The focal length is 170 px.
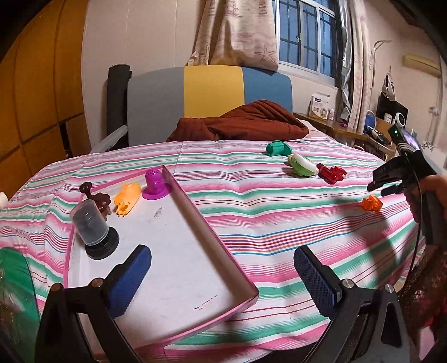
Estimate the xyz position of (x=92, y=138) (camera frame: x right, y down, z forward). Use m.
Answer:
(-1.130, -0.491, 1.131)

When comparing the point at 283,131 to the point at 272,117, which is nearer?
the point at 283,131

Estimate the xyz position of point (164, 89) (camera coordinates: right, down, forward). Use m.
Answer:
(-0.356, -0.654, 0.876)

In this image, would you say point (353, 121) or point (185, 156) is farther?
point (353, 121)

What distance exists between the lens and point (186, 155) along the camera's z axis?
1.424ft

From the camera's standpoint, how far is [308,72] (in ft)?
3.943

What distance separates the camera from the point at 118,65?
0.785m

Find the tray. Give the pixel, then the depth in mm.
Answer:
[211, 233], 190 mm

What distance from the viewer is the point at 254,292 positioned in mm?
126

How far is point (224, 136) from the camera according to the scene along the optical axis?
0.568 m

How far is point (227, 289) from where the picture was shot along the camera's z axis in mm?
155

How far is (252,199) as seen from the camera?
0.971 feet

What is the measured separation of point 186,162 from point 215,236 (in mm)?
266

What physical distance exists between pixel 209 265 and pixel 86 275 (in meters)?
0.165

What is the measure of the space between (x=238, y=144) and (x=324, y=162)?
28.3 centimetres

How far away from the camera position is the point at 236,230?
0.755ft

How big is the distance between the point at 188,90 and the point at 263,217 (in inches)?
38.32

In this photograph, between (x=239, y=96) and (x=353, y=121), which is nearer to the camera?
(x=239, y=96)

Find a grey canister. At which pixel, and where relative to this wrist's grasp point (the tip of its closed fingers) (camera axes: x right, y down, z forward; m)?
(92, 226), offset (-0.158, 0.004, 0.034)
